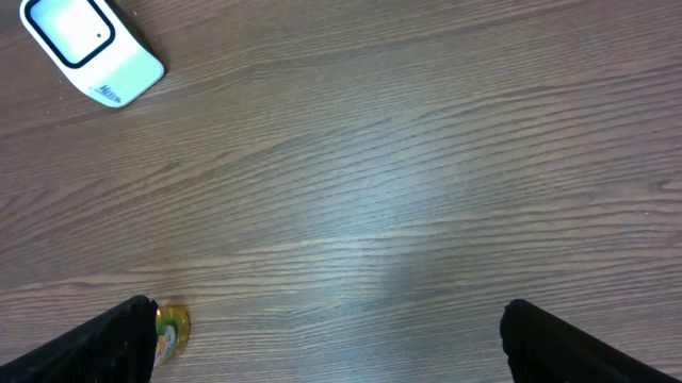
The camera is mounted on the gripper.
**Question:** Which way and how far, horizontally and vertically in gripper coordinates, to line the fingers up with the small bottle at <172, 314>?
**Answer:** Left by 18.4 centimetres; down by 21.1 centimetres

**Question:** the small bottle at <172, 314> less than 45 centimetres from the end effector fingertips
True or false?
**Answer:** True

